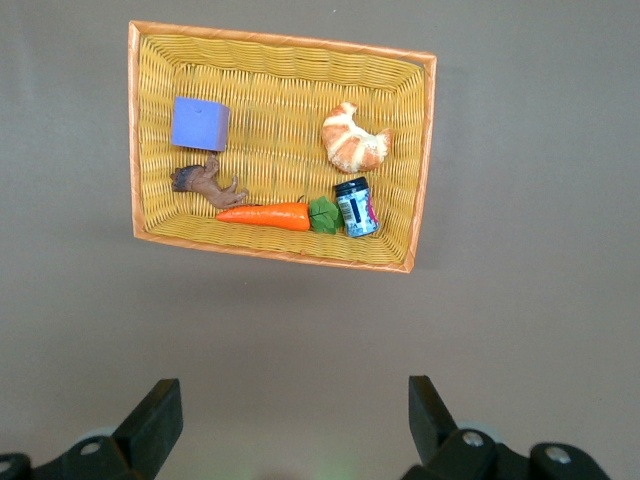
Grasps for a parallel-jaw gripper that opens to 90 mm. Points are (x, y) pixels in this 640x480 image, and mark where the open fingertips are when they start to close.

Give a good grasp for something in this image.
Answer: [[201, 155], [205, 95]]

